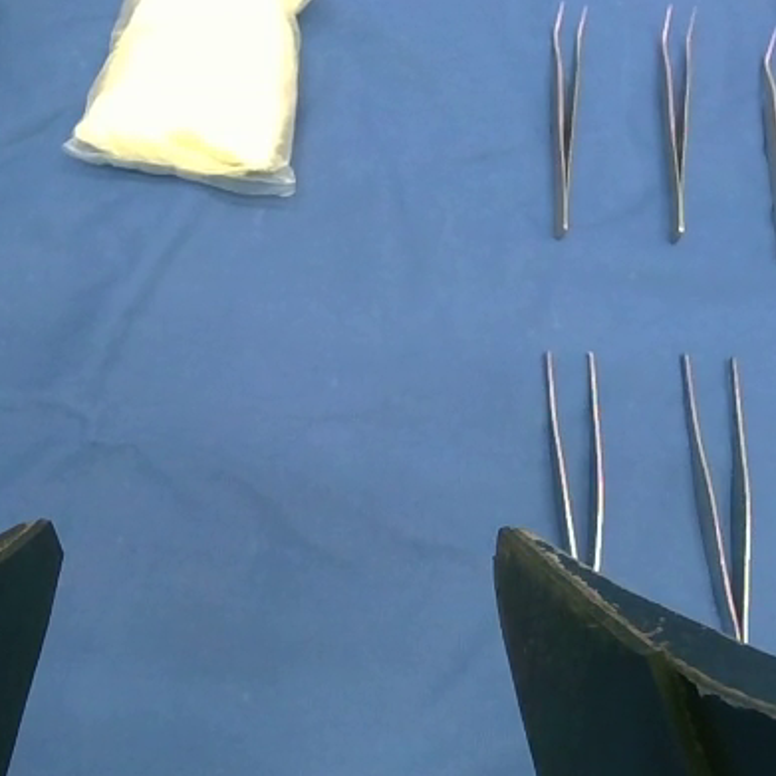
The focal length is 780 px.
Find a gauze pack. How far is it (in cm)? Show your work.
Position in the image: (195, 90)
Opposite edges: (112, 36), (297, 74)
Apparent size = √((297 - 112)² + (74 - 36)²) = 189 px
Actual size ≈ 7.9 cm
Depth = focal length · actual size / apparent size = 780 · 7.9 / 189 = 32.6 cm
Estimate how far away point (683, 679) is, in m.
0.08
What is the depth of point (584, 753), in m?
0.10
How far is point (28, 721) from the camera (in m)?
0.26
